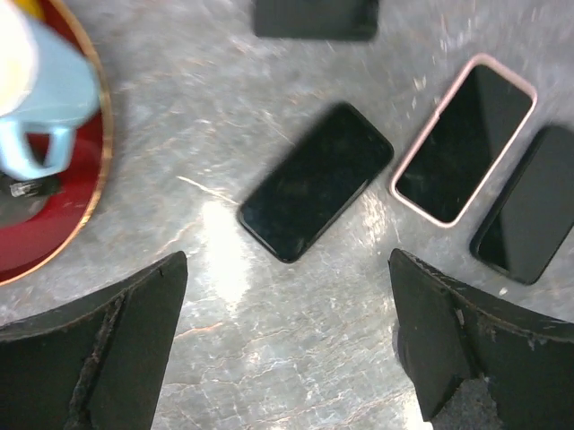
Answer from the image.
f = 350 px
**Is the gripper's aim off the black phone @ (324, 20) by no more than 1 cm?
A: Yes
B: No**
B: No

**With respect to the gripper, is the pink-cased phone @ (481, 58) located on the left or on the right?
A: left
B: right**
B: right

**Determine if the end effector, advanced 50 cm along its pointing direction, would still be short of the pink-cased phone @ (481, 58).
A: No
B: Yes**
A: No

**Distance from the jaw tips to the black phone @ (324, 20) along the approach axis?
A: 51 cm
B: 6 cm
C: 13 cm
D: 25 cm**
D: 25 cm

